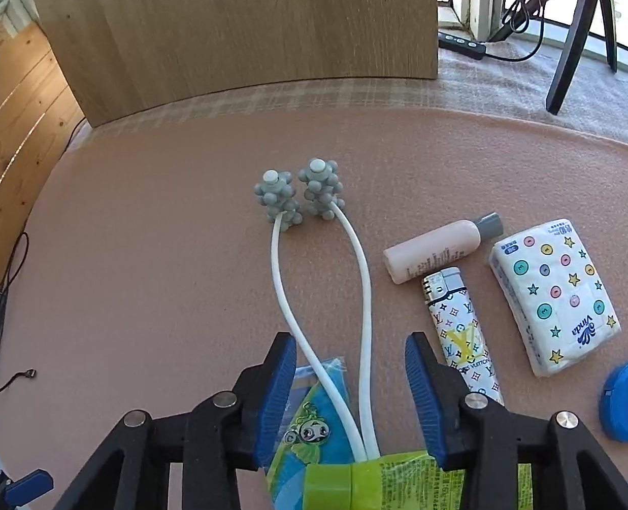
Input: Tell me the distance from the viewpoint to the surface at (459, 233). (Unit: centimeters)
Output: 15.6 centimeters
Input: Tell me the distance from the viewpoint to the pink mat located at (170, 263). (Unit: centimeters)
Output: 22.8 centimeters
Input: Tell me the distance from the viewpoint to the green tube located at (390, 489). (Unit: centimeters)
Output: 8.5 centimeters
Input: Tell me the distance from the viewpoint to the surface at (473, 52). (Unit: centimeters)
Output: 24.5 centimeters
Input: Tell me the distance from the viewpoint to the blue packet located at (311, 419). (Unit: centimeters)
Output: 14.7 centimeters
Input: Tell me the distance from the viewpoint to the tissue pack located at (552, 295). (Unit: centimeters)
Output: 11.8 centimeters
